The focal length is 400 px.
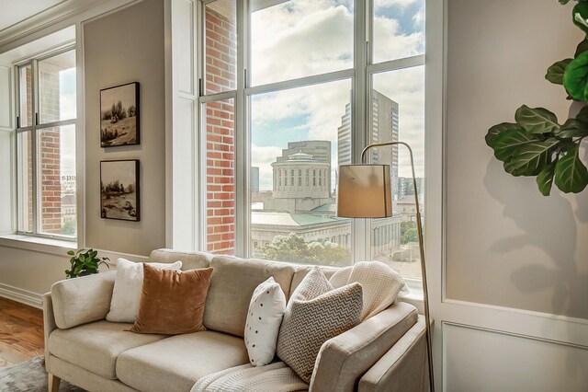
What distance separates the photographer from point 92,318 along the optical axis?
8.18 ft

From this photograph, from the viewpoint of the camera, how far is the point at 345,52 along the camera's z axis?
2.60 m

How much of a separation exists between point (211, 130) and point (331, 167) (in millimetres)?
1208

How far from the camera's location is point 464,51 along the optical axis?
1978 millimetres

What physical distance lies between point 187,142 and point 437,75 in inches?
78.9

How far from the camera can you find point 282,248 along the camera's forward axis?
9.52 feet

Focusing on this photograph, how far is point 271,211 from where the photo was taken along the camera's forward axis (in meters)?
2.96

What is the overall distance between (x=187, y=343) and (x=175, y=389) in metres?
0.34

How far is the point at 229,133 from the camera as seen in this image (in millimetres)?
3242

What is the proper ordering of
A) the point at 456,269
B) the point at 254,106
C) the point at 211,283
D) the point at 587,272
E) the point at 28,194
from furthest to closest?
the point at 28,194, the point at 254,106, the point at 211,283, the point at 456,269, the point at 587,272

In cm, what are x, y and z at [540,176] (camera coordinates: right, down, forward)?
(91, -7, 148)

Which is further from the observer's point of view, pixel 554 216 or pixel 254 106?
pixel 254 106

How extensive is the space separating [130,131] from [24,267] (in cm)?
236

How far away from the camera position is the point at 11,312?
418 cm

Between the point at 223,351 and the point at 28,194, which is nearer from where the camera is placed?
the point at 223,351

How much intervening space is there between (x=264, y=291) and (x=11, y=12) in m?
3.97

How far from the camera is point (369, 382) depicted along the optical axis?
4.60ft

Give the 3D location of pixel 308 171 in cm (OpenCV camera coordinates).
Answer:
(10, -17, 276)

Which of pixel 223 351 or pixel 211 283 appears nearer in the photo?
pixel 223 351

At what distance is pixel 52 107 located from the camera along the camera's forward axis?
4.64 meters

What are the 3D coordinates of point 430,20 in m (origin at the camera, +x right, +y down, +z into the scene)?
(0.70, -0.89, 2.05)

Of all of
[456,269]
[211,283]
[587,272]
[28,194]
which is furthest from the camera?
[28,194]

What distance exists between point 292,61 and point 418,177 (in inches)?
48.6
